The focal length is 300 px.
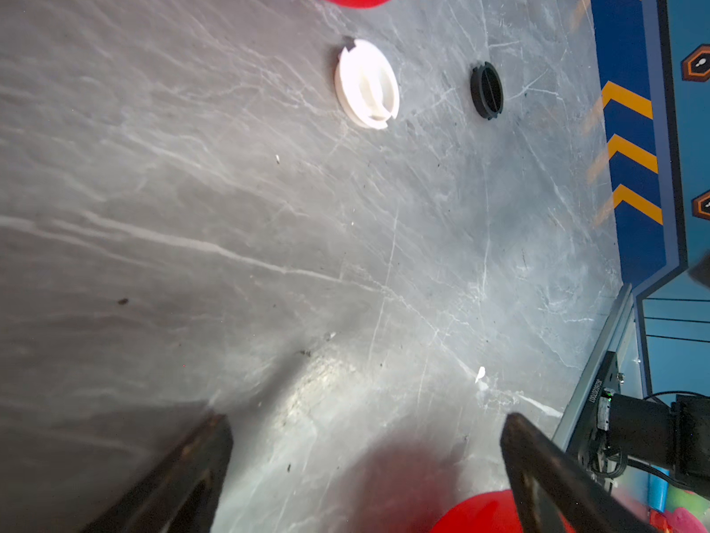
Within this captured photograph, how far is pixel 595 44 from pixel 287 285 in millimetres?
598

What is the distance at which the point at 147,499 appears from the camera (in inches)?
2.54

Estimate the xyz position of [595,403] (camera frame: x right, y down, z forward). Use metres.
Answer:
(0.288, 0.153, 0.345)

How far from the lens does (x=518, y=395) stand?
23.8 cm

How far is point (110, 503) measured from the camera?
0.276ft

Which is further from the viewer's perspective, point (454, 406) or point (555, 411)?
point (555, 411)

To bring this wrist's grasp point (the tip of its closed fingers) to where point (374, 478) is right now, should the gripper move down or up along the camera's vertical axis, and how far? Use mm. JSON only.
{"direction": "down", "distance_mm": 44}

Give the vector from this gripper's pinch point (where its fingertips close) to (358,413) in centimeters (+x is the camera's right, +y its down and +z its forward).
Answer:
(-0.3, 1.3, 4.1)

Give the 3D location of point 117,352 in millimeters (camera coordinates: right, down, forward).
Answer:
(-65, 22, 85)

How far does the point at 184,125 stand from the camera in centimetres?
9.6

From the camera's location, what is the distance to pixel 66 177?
80mm

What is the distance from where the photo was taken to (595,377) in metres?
0.369

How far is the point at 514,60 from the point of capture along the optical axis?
0.249m

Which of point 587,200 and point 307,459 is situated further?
point 587,200

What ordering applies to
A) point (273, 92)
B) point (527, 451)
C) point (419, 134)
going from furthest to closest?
point (419, 134)
point (273, 92)
point (527, 451)

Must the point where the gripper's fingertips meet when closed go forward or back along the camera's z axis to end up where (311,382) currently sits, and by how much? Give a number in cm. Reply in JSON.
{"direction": "forward", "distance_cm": 2.6}

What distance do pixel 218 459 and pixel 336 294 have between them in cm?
6.6

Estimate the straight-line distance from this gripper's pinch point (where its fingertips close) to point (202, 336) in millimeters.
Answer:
60

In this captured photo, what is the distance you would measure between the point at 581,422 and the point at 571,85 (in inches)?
14.57

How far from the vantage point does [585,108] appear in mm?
384

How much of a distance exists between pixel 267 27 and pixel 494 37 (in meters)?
0.201

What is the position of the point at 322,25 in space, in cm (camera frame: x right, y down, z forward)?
(-1.4, -9.8, 12.8)

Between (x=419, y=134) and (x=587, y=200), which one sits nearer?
(x=419, y=134)

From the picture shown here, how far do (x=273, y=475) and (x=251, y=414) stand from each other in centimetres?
2.4

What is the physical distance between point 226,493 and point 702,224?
28.27 inches

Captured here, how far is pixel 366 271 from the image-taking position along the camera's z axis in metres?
0.141

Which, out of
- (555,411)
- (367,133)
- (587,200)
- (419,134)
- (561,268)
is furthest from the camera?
(587,200)
